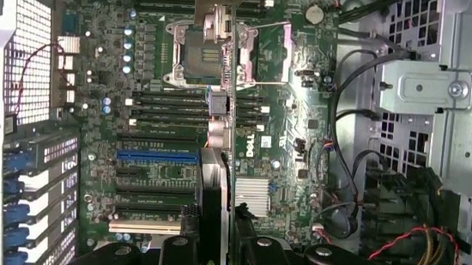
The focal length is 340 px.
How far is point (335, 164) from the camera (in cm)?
39.8
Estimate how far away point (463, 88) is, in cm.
30.4
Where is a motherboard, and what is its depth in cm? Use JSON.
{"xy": [147, 99], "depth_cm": 37.9}
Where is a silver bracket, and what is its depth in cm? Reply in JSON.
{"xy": [416, 87], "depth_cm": 30.4}
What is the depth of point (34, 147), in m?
0.28
